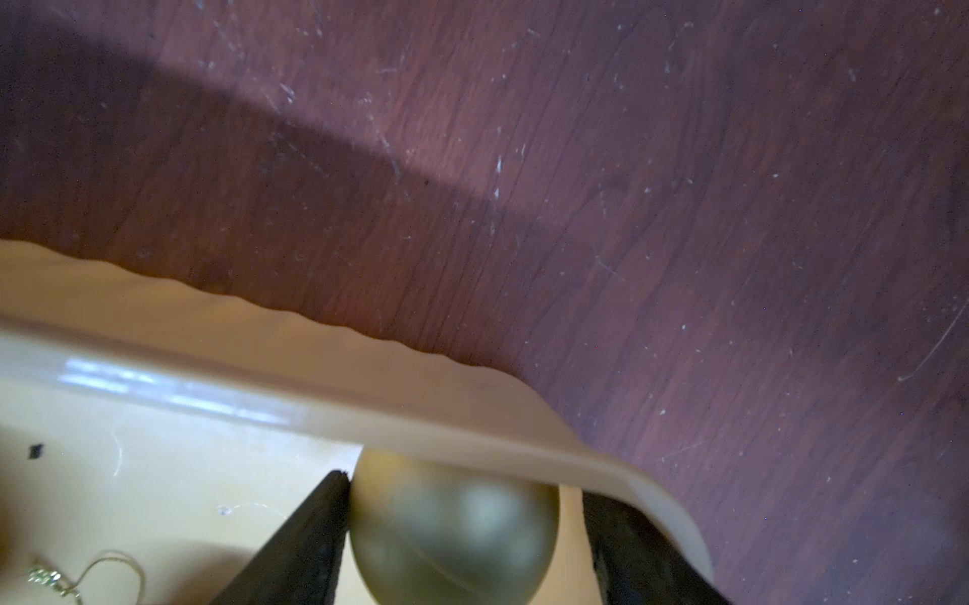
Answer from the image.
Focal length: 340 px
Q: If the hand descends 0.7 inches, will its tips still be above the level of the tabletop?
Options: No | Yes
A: Yes
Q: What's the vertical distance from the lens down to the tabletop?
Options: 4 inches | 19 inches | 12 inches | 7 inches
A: 4 inches
